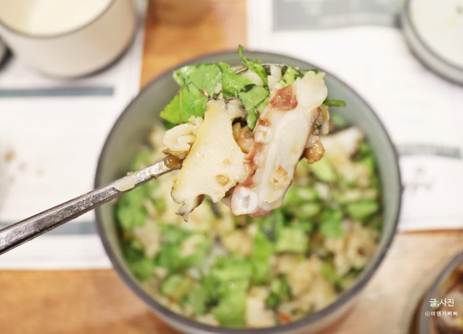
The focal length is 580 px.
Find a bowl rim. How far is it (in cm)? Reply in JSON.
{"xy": [250, 331], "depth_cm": 28.2}
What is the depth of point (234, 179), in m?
0.258
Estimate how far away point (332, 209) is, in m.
0.362
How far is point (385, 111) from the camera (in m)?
0.407
